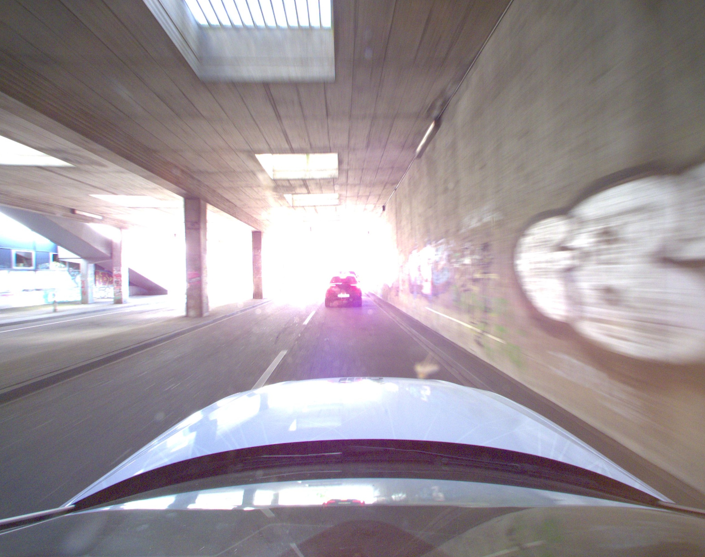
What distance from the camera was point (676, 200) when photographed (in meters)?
1.77

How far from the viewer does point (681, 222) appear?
1.76m

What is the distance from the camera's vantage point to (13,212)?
1249 cm

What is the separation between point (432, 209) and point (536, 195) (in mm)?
3598

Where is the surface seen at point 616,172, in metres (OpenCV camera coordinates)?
(2.17, -0.86, 2.17)

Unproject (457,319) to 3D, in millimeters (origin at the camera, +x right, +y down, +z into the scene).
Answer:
(2098, 811, 5397)

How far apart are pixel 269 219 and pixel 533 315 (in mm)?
15070

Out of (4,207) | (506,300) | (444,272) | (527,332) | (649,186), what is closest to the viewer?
(649,186)

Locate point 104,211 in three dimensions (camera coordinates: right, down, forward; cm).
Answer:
(-1228, -331, 1374)

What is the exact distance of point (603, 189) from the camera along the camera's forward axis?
227 cm

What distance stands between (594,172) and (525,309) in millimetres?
1642

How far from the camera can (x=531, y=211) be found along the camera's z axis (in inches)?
126

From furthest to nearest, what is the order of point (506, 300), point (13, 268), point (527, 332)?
1. point (13, 268)
2. point (506, 300)
3. point (527, 332)

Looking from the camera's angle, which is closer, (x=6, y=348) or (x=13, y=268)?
(x=6, y=348)

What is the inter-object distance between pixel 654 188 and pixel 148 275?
2610 cm

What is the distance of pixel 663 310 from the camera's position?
1.88 metres

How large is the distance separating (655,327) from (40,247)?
23778 millimetres

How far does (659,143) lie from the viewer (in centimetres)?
186

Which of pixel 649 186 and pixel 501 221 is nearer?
pixel 649 186

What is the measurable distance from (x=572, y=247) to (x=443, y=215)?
356 cm

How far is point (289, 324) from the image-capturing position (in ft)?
27.6

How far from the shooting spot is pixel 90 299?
16438 millimetres
